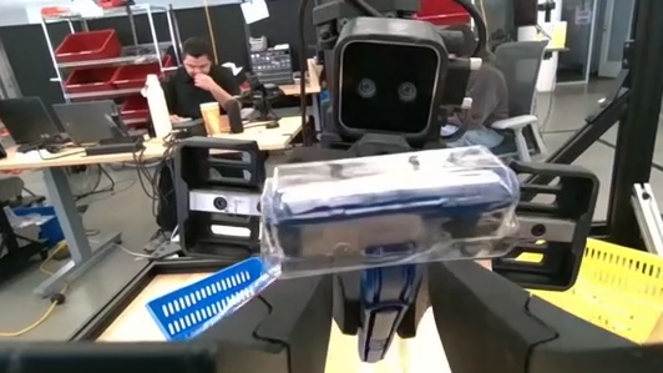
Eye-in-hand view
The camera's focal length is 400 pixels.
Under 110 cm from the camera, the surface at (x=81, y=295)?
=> no
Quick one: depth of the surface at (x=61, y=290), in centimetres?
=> 232.4 cm
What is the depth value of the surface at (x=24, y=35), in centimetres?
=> 447.7 cm
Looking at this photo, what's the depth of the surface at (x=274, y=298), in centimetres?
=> 7.4 cm
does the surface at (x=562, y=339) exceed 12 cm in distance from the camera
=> no
